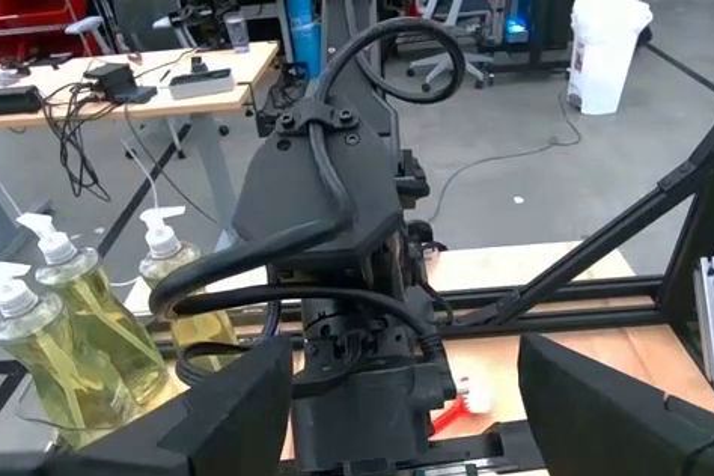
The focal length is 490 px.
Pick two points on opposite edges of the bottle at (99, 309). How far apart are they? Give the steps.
Actual size ≈ 25.4 cm
Endpoints: (27, 213), (160, 391)
Size in pixels = √((160 − 27)² + (391 − 213)²) = 222 px
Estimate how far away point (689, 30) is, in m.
4.181
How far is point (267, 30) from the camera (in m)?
3.258
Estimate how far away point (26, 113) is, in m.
1.678
